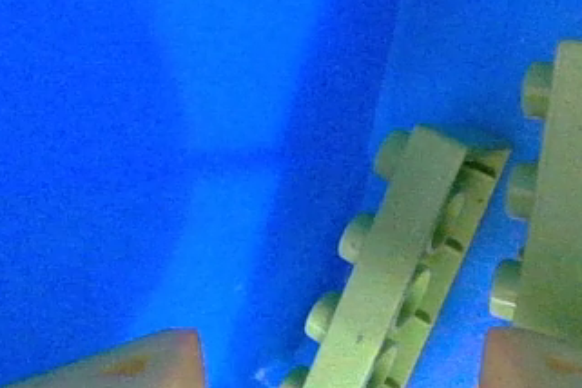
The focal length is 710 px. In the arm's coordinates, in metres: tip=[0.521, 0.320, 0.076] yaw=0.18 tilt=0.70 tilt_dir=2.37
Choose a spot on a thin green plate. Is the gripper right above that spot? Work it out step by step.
Thin green plate: pixel (390, 298)
Where the gripper would land: (450, 303)
Error right in the picture ≈ -0.006 m
Error up in the picture ≈ 0.003 m
Picture right, in the arm's axes = (cos(yaw), sin(yaw)) = (cos(0.18), sin(0.18)) = (0.984, 0.179)
Picture up, in the arm's axes = (-sin(yaw), cos(yaw)) = (-0.179, 0.984)
Move = error right × picture right + error up × picture up = -0.006 × (0.984, 0.179) + 0.003 × (-0.179, 0.984) = (-0.006, 0.002) m
Goal = tip + move = (0.521, 0.320) + (-0.006, 0.002) = (0.515, 0.322) m
Distance to move = √((-0.006)² + 0.002²) = 0.006 m
Lined up (within 0.02 m)? 0.006 < 0.02, so yes
